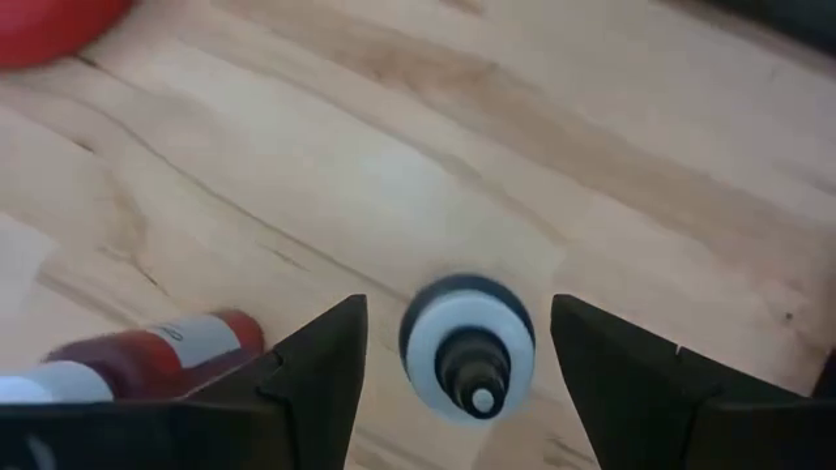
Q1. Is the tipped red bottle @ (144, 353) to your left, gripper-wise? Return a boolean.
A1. True

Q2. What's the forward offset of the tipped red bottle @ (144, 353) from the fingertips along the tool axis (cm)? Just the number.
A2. 0.8

